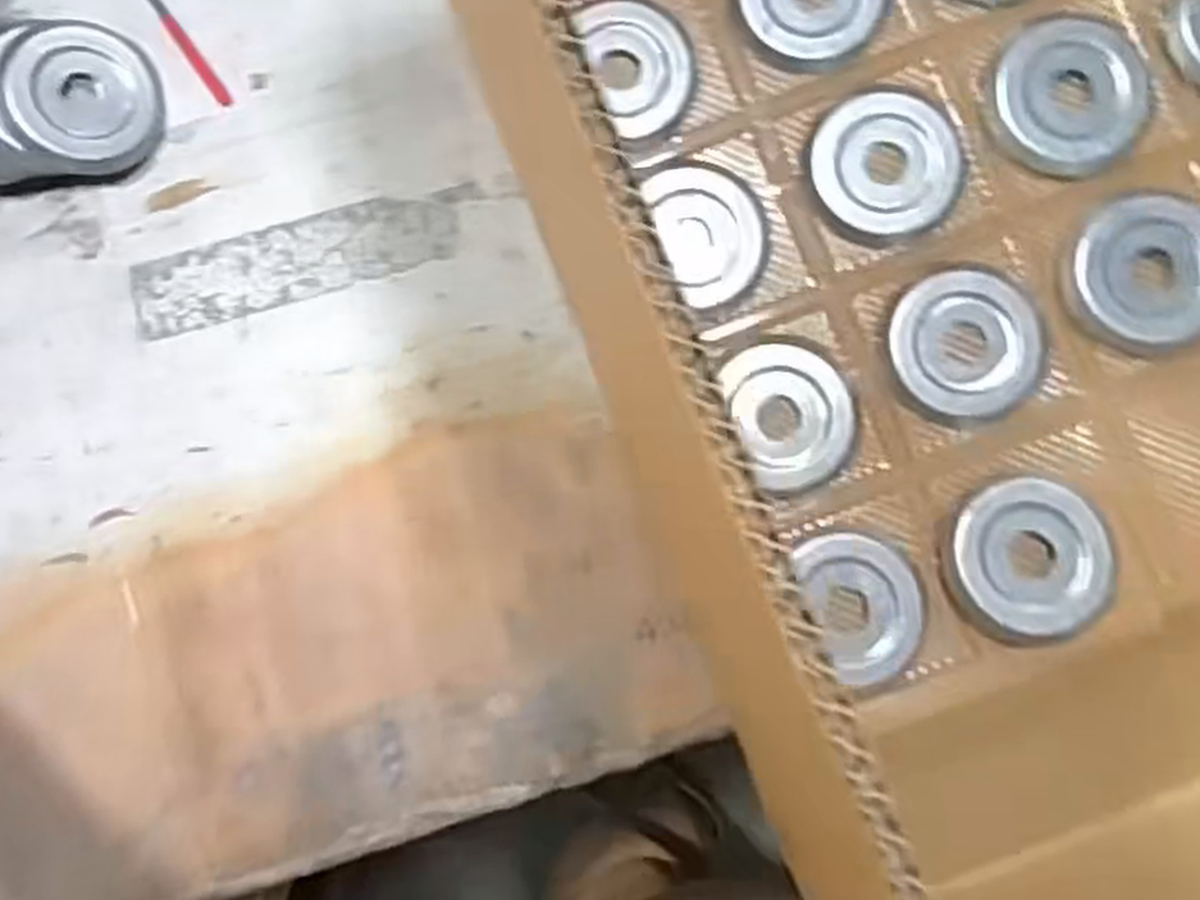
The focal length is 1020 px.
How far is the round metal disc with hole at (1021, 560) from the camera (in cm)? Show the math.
Endpoints: (945, 563), (1117, 563)
True size ≈ 8.4 cm
Size in pixels = 1117 - 945 = 172 px
Depth = focal length × true size / size in pixels = 1020 × 8.4 / 172 = 49.8 cm
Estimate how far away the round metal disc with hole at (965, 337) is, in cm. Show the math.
Endpoints: (887, 347), (1046, 347)
True size ≈ 8.1 cm
Size in pixels = 1046 - 887 = 159 px
Depth = focal length × true size / size in pixels = 1020 × 8.1 / 159 = 52.0 cm
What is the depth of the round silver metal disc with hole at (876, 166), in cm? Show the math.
Endpoints: (807, 166), (966, 166)
True size ≈ 8.3 cm
Size in pixels = 966 - 807 = 159 px
Depth = focal length × true size / size in pixels = 1020 × 8.3 / 159 = 53.2 cm
